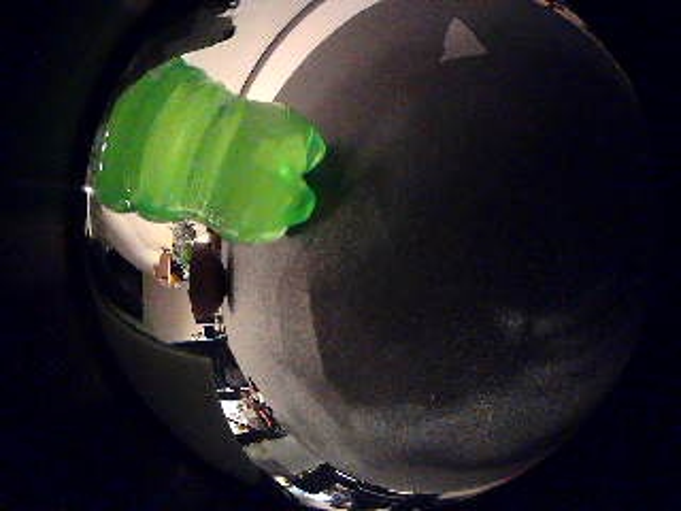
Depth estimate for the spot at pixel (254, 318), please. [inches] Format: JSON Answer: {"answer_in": 4.7}
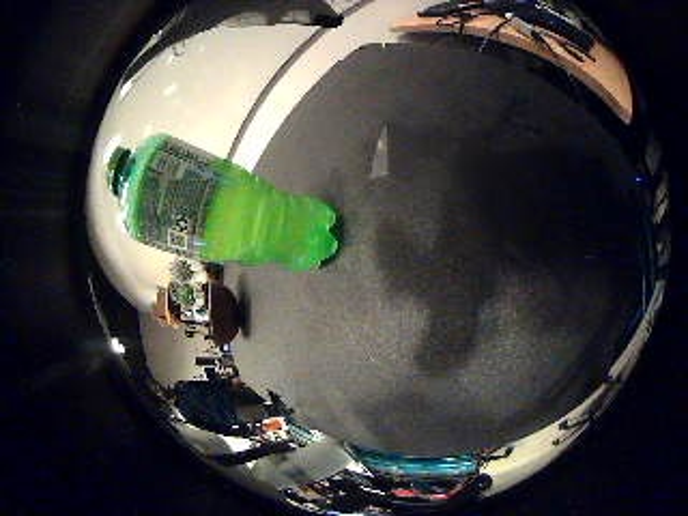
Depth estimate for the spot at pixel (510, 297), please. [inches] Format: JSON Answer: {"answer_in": 2.7}
